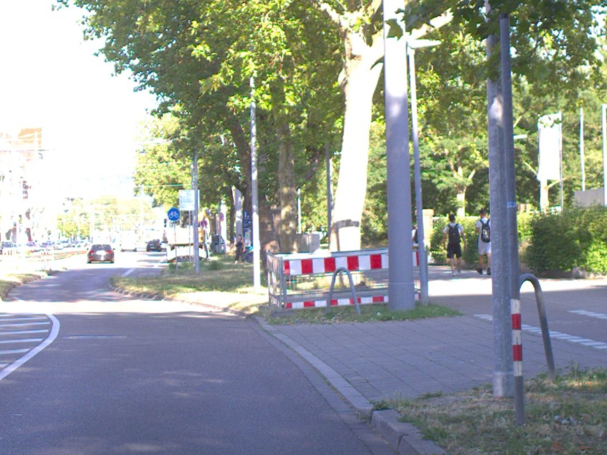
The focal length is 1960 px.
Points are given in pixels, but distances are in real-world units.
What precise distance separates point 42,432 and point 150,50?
48067mm

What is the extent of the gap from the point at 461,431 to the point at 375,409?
2.90m

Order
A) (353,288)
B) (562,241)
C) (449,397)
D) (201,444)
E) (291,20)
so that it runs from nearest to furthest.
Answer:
(201,444)
(449,397)
(353,288)
(291,20)
(562,241)

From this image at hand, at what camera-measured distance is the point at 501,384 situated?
57.1 ft

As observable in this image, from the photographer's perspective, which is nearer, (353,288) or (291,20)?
(353,288)

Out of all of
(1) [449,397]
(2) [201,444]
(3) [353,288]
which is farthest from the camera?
(3) [353,288]

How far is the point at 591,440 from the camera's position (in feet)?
39.9

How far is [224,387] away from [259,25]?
2562 centimetres

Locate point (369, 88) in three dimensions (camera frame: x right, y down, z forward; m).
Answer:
(1.34, -2.83, 40.48)

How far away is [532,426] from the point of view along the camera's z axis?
12561 millimetres

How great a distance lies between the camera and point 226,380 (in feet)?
62.5

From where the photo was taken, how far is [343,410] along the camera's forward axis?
1559cm

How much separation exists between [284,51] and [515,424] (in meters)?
30.9

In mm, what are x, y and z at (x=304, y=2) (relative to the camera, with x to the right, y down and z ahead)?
(17, -4803, 42108)

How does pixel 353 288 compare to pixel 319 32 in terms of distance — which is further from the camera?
pixel 319 32

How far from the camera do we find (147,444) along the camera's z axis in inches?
503

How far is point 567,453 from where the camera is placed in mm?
11242

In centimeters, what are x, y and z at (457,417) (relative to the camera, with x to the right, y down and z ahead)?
(109, 133, 1392)

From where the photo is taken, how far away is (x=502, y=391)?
53.8 ft

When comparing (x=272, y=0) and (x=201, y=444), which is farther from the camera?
(x=272, y=0)

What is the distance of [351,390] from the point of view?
58.5ft

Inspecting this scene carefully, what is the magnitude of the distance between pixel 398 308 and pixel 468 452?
20.5 meters

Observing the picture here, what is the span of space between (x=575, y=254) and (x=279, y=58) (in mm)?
10255
